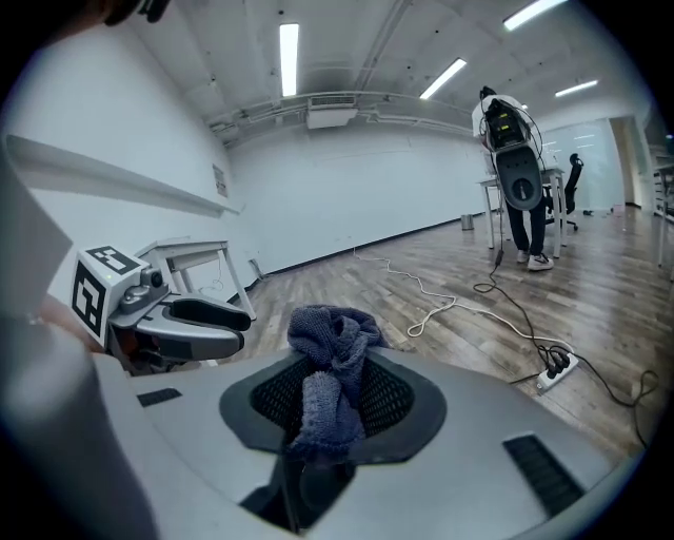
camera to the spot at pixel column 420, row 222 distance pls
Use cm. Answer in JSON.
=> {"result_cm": 367}
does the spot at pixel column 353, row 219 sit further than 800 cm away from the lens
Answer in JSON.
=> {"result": false}
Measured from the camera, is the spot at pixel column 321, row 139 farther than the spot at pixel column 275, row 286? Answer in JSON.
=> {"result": true}
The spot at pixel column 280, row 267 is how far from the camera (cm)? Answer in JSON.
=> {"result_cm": 324}
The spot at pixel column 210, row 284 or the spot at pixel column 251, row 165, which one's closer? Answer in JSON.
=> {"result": "spot at pixel column 210, row 284"}
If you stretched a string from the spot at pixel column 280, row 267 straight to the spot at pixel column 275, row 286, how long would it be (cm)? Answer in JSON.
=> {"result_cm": 94}
